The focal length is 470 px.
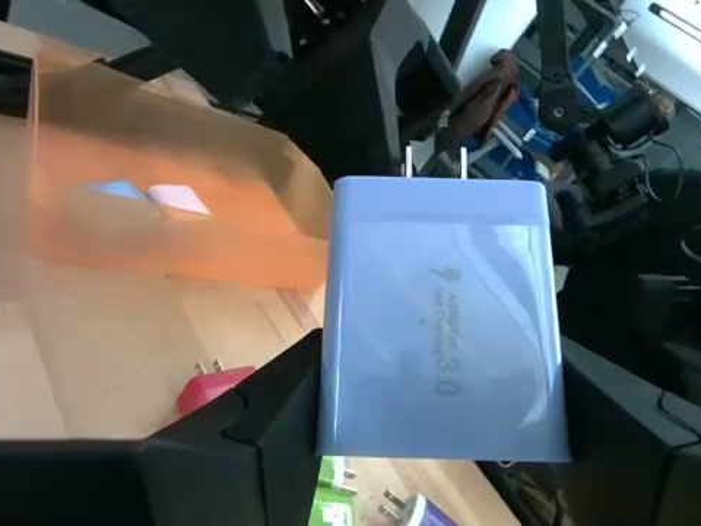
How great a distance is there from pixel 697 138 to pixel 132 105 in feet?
15.151

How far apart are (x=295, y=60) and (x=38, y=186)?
21.5 cm

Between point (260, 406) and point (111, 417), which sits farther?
point (111, 417)

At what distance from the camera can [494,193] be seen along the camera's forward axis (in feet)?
0.310

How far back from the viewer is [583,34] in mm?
3504

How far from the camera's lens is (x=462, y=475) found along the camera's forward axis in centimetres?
38.3

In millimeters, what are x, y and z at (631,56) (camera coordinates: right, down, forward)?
(2432, -1790, 3903)

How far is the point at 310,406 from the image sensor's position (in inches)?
3.28

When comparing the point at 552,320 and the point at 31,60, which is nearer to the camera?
the point at 552,320

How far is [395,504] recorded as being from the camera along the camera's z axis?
32.3cm

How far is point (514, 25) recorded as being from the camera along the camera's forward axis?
9.733 feet

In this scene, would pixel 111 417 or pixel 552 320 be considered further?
pixel 111 417

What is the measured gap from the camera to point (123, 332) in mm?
313

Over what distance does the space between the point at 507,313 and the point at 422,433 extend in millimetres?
27

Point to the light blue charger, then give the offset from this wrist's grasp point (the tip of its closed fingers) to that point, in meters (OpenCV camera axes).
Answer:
(440, 317), offset (-0.002, -0.010, -0.021)

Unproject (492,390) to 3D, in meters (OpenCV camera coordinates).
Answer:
(0.025, 0.023, 0.082)

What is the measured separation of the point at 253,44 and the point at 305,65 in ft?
0.219

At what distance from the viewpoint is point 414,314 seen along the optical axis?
3.44 inches
